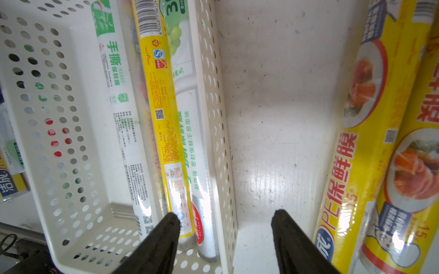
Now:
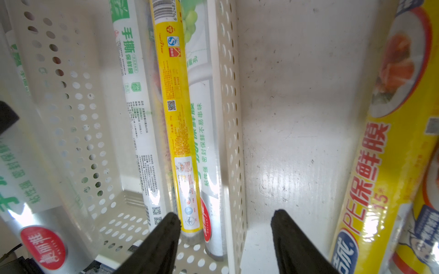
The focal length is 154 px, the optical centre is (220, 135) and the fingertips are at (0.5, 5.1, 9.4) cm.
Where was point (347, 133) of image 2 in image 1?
[324, 140]
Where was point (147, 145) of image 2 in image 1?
[135, 154]
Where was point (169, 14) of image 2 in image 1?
[155, 29]
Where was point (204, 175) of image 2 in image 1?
[194, 179]
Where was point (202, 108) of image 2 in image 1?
[189, 116]
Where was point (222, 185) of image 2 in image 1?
[211, 187]
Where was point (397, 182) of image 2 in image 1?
[364, 183]
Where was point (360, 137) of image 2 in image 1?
[335, 144]
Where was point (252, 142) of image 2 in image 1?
[241, 148]
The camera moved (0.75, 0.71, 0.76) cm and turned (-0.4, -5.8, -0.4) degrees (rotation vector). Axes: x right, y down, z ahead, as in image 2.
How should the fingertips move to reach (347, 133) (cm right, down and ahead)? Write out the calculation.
Match in image 1: (324, 140)
Lens distortion: small
Without the rotation = (324, 140) rotated by (0.4, 5.8, 0.4) degrees = (348, 140)
Parallax in y = 140 - 133 = 7 px, too small to triangulate
Estimated depth ≈ 15.1 cm
Right of the camera = (x - centre x) · depth / focal length = (347 - 220) · 15.1 / 154 = 12.5 cm
Down from the camera = (y - centre y) · depth / focal length = (133 - 135) · 15.1 / 154 = -0.2 cm
Offset = (right, down, depth) - fingertips = (12.5, -0.2, 15.1) - (0.5, 5.1, 9.4) = (12.0, -5.3, 5.7) cm
Would the fingertips close on that exact spot? no
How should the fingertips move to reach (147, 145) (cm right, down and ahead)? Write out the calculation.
Match in image 1: (135, 154)
Lens distortion: small
Without the rotation = (135, 154) rotated by (0.4, 5.8, 0.4) degrees = (154, 152)
Parallax in x = 154 - 147 = 7 px, too small to triangulate
Estimated depth ≈ 18.8 cm
Right of the camera = (x - centre x) · depth / focal length = (147 - 220) · 18.8 / 154 = -8.9 cm
Down from the camera = (y - centre y) · depth / focal length = (145 - 135) · 18.8 / 154 = 1.2 cm
Offset = (right, down, depth) - fingertips = (-8.9, 1.2, 18.8) - (0.5, 5.1, 9.4) = (-9.4, -3.9, 9.4) cm
Would the fingertips close on that exact spot? no
